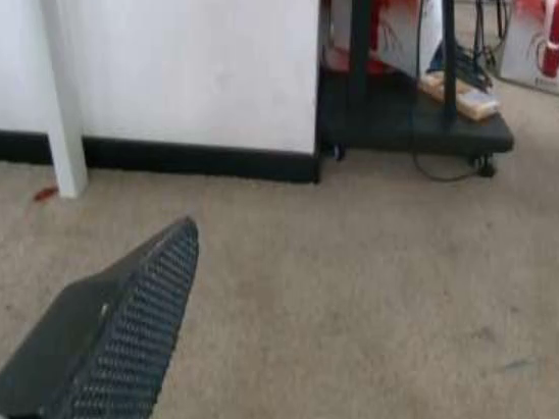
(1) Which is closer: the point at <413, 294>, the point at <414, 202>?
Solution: the point at <413, 294>
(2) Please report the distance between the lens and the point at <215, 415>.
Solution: 23.9in
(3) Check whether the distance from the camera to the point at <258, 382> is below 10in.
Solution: no
